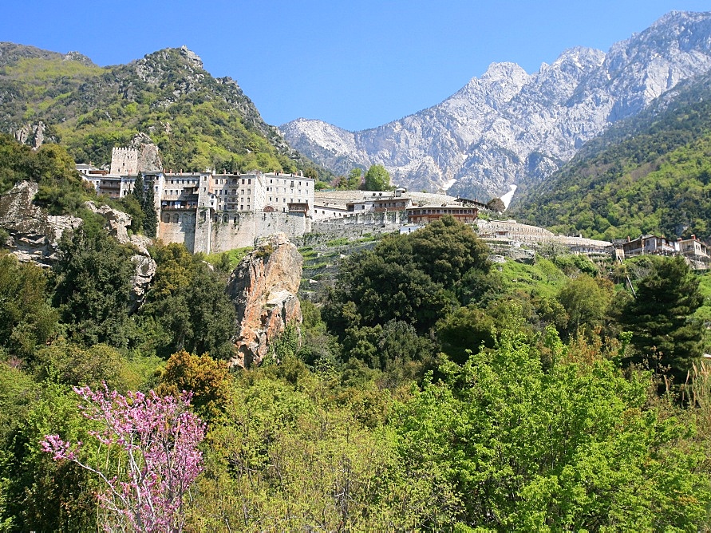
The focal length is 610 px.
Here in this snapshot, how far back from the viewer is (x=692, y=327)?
103 ft

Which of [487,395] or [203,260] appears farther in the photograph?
[203,260]

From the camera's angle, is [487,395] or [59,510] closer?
[487,395]

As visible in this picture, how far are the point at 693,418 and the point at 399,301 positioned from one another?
31753 mm

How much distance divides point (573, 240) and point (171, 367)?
5936 centimetres

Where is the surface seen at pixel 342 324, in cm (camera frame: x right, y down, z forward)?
(-106, 481, 5101)

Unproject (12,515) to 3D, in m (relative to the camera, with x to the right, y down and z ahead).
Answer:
(-13.33, 9.66, 23.94)

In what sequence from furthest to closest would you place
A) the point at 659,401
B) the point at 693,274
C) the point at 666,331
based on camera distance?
the point at 693,274, the point at 666,331, the point at 659,401

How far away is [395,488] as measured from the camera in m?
15.5

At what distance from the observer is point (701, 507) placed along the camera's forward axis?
48.6 feet

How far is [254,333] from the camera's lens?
152ft

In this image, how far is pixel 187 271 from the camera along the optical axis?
167ft

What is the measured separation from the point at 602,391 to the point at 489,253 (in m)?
40.6

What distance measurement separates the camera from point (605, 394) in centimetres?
1827

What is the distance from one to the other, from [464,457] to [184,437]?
8017 millimetres

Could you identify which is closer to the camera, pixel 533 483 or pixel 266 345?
pixel 533 483

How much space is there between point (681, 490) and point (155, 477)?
1289 cm

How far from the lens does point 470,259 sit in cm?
5323

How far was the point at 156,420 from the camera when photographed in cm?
1775

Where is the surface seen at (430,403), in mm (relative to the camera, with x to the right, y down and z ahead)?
(2530, 4614, 20651)

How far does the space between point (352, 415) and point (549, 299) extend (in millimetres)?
28406

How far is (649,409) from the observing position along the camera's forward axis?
18114 mm

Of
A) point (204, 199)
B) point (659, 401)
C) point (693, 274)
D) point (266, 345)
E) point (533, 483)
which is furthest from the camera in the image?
point (204, 199)
